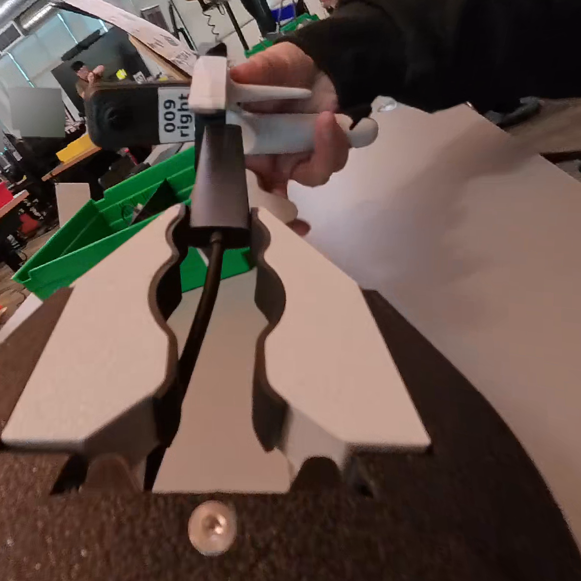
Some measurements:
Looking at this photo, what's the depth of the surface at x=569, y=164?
151.7 cm
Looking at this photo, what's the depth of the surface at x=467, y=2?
28.6 cm
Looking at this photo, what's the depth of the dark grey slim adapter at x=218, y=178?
14.2 cm
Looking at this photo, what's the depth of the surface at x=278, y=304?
9.6 cm
